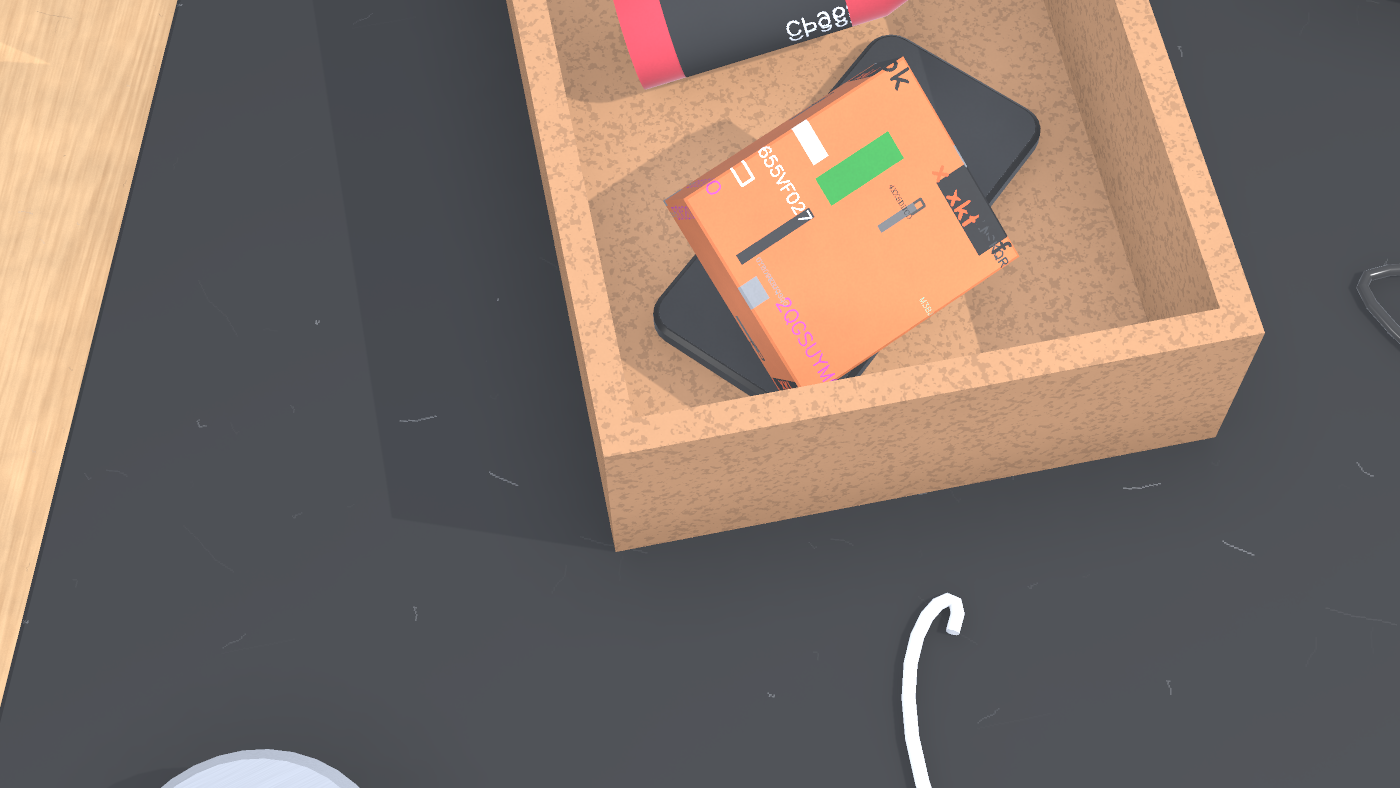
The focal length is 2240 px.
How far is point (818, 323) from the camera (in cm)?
70.1
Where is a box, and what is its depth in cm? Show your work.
Location: (842, 227)
Edges: (727, 304), (959, 154)
Span in pixels = √((959 − 727)² + (304 − 154)²) = 276 px
True span ≈ 8.8 cm
Distance = focal length × true span / span in pixels = 2240 × 8.8 / 276 = 71.4 cm
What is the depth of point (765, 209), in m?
0.694
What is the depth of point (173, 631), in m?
0.708
